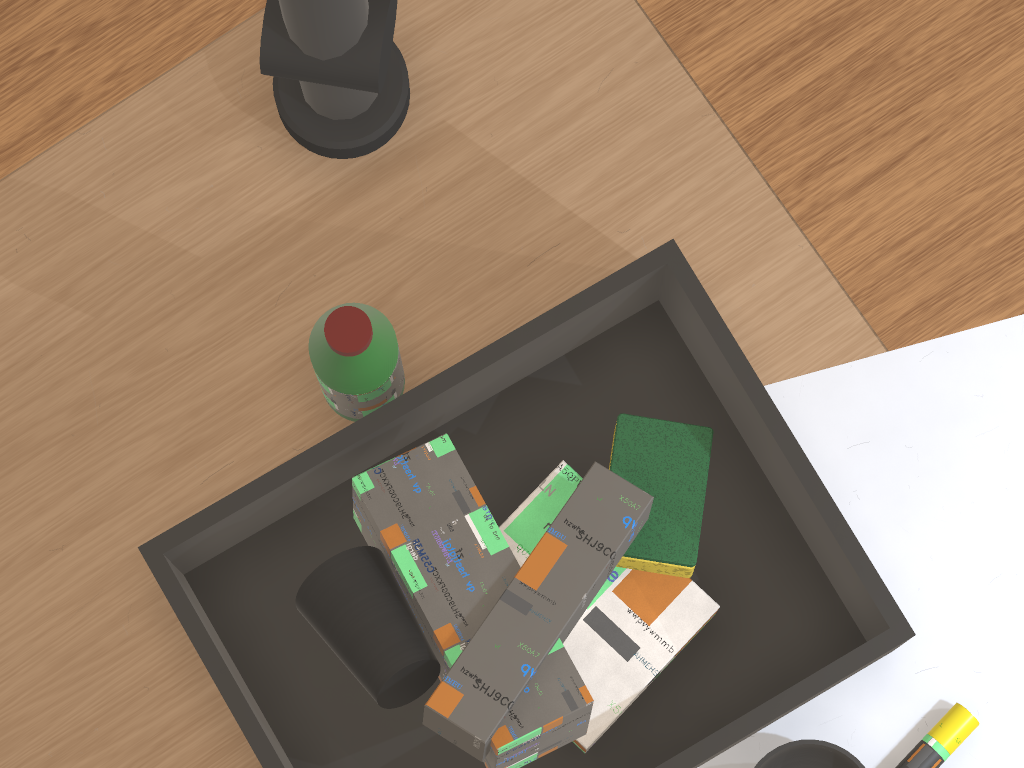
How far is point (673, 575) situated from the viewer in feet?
6.368

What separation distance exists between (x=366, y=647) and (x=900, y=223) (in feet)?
3.620

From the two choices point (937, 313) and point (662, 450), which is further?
point (937, 313)

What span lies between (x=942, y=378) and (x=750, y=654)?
9.17 inches

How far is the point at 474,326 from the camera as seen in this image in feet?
6.679

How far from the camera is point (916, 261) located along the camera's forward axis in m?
2.794

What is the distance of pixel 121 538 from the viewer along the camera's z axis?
201.0cm

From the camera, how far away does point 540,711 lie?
1.839 metres

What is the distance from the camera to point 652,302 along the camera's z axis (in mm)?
2031

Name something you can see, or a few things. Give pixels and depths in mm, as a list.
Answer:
- box [537, 609]: 1858 mm
- sponge [672, 484]: 1941 mm

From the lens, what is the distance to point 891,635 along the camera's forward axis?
1877 mm

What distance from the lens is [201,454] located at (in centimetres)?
202.0

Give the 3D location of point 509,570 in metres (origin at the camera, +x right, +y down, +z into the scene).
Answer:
(-0.002, 0.118, 1.873)

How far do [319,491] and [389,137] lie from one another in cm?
25.4

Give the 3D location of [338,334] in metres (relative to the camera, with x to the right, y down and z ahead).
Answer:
(-0.109, -0.031, 1.848)

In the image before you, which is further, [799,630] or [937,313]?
[937,313]

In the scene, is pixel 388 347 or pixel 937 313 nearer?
pixel 388 347

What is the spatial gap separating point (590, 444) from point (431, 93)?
0.895ft
